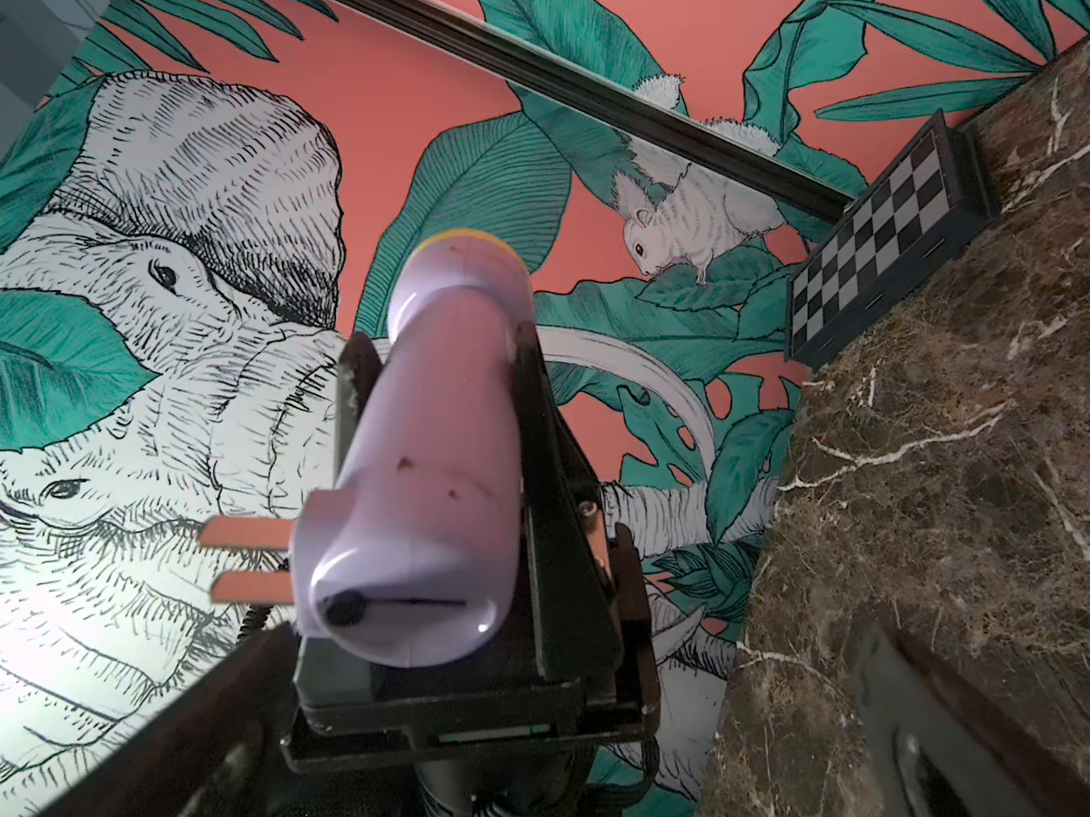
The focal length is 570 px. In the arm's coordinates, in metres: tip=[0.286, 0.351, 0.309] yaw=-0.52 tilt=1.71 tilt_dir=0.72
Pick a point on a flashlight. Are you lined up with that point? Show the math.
Flashlight: at (436, 441)
Spot straight below the gripper: (576, 654)
Error right in the image ≈ 0.016 m, ignoring height (the point only appears left of the landing spot because of the viewpoint)
Error up in the image ≈ 0.016 m
Image right, in the arm's axes = (cos(yaw), sin(yaw)) = (cos(-0.52), sin(-0.52)) = (0.868, -0.497)
Image up, in the arm's axes = (-sin(yaw), cos(yaw)) = (0.497, 0.868)
Move = error right × image right + error up × image up = 0.016 × (0.868, -0.497) + 0.016 × (0.497, 0.868) = (0.022, 0.006) m
New position = tip + move = (0.286, 0.351) + (0.022, 0.006) = (0.308, 0.357) m
Distance to move = √(0.022² + 0.006²) = 0.023 m
Lined up (within 0.02 m)? 0.023 ≥ 0.02, so no
